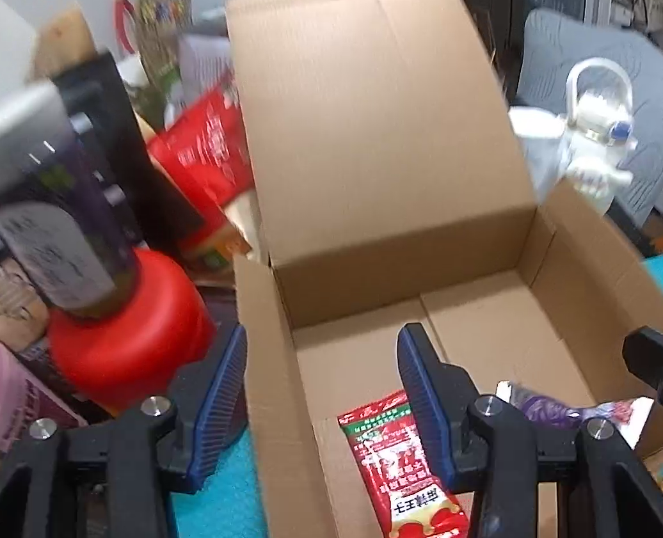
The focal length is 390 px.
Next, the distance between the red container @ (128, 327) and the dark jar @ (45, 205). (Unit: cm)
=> 8.0
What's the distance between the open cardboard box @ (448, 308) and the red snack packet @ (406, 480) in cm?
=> 16.0
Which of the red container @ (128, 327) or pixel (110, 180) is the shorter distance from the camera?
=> red container @ (128, 327)
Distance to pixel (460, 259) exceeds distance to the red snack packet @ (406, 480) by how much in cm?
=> 8.6
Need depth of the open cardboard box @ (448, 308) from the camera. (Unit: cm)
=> 34.6
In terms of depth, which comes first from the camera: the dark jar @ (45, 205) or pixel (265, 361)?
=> dark jar @ (45, 205)
